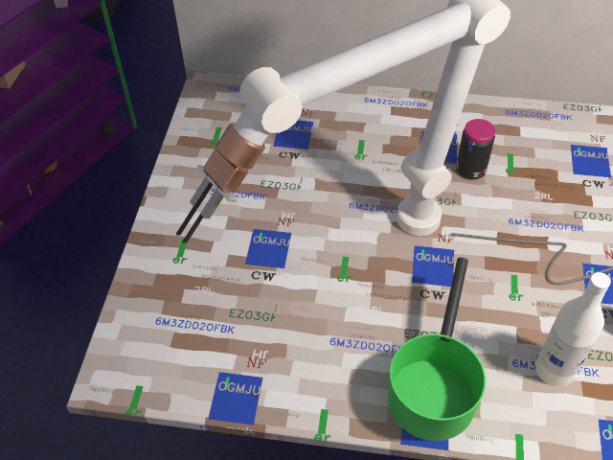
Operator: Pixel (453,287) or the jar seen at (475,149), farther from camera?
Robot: My answer is the jar seen at (475,149).
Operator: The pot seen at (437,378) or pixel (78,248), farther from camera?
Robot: My answer is pixel (78,248).
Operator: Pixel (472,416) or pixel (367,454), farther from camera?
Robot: My answer is pixel (367,454).
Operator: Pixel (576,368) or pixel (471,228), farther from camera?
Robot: My answer is pixel (471,228).
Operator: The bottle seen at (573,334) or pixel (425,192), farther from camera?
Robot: My answer is pixel (425,192).
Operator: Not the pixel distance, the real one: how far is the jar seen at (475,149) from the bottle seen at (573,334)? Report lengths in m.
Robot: It comes to 0.53 m.
